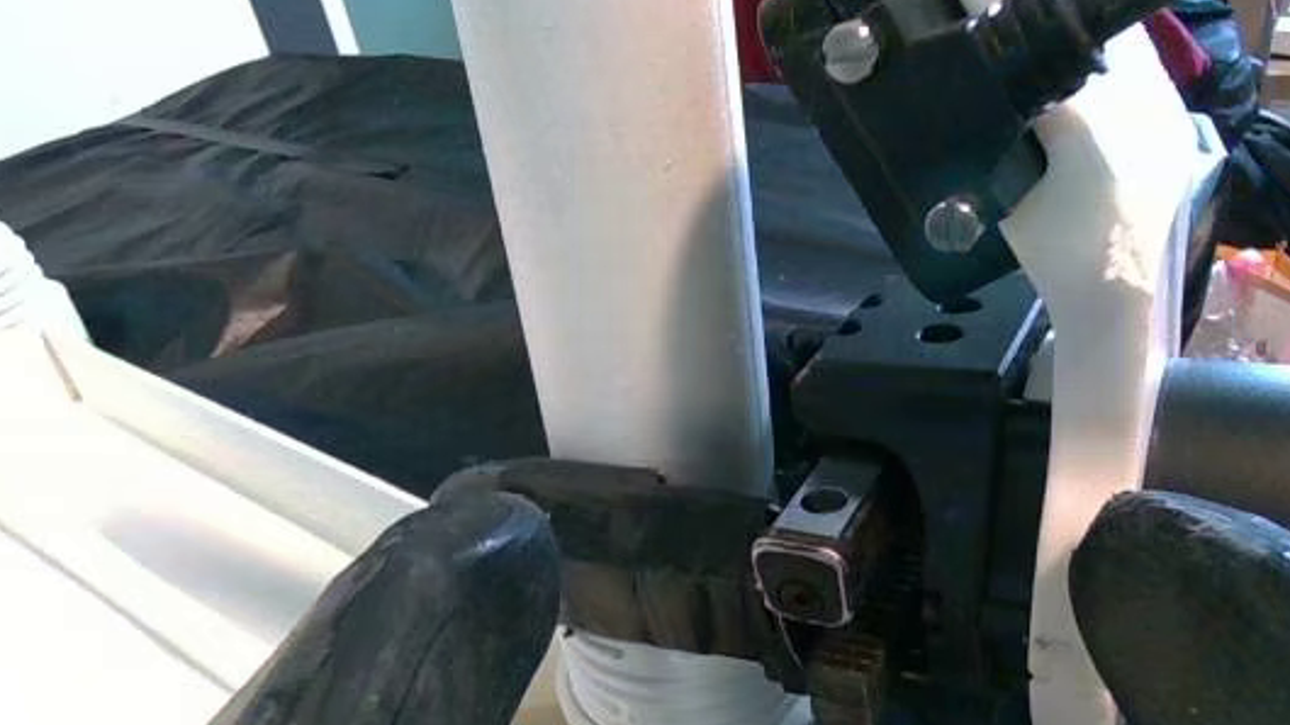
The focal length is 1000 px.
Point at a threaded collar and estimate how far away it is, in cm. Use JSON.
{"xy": [677, 706], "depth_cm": 16.6}
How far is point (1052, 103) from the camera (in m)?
0.092
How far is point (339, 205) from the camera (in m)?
0.439
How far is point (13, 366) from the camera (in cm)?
31.0
